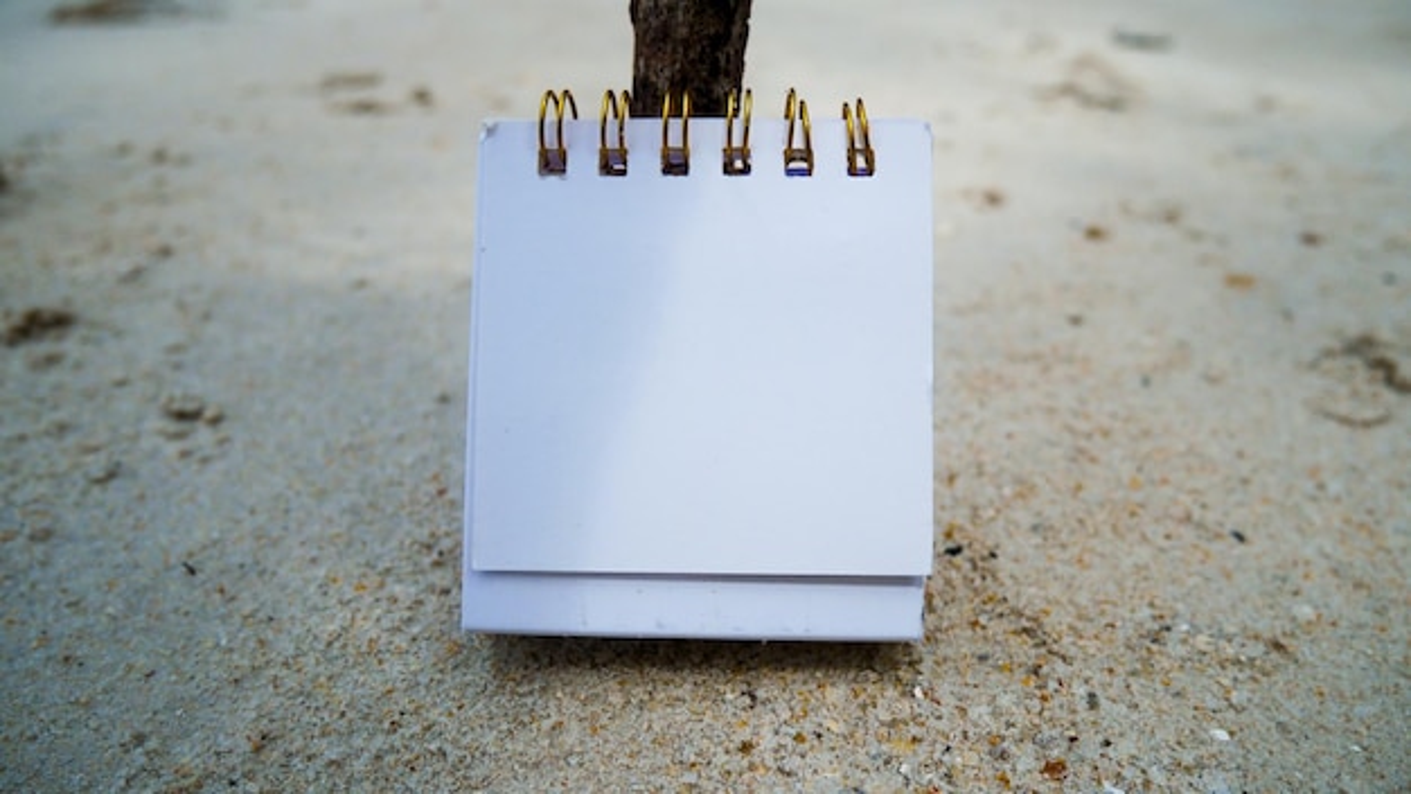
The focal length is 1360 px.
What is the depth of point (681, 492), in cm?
24.1
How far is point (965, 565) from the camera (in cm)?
29.6
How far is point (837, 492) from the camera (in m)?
0.242
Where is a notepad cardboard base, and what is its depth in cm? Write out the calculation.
Position in the image: (693, 607)
Opposite edges: (467, 603), (918, 612)
Apparent size = √((918 - 467)² + (612 - 603)²) = 451 px
Physical size ≈ 8.0 cm
Distance from the camera = focal length · physical size / apparent size = 1360 · 8.0 / 451 = 24.1 cm
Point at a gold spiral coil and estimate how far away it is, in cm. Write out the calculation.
Position in the image: (792, 152)
Opposite edges: (792, 89), (801, 174)
Apparent size = √((801 - 792)² + (174 - 89)²) = 85 px
Physical size ≈ 1.5 cm
Distance from the camera = focal length · physical size / apparent size = 1360 · 1.5 / 85 = 24.0 cm
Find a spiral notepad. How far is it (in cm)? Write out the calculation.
Position in the image: (702, 375)
Opposite edges: (688, 632), (733, 100)
Apparent size = √((733 - 688)² + (632 - 100)²) = 534 px
Physical size ≈ 9.5 cm
Distance from the camera = focal length · physical size / apparent size = 1360 · 9.5 / 534 = 24.2 cm
